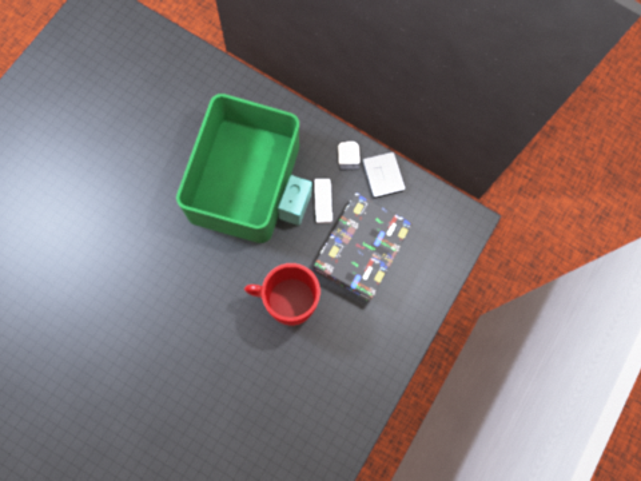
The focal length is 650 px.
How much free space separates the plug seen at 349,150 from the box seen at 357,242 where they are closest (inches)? 2
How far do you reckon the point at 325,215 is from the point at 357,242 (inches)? 3
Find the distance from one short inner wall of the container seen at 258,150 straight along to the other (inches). 8
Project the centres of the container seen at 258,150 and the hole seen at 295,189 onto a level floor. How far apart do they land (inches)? 4
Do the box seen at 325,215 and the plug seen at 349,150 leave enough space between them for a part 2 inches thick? no
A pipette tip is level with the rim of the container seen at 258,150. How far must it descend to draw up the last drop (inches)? 4
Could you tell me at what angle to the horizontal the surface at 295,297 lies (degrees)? 0
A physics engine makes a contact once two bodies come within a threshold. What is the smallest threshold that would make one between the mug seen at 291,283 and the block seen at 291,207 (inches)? 4
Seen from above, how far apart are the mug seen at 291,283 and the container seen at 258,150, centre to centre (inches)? 9
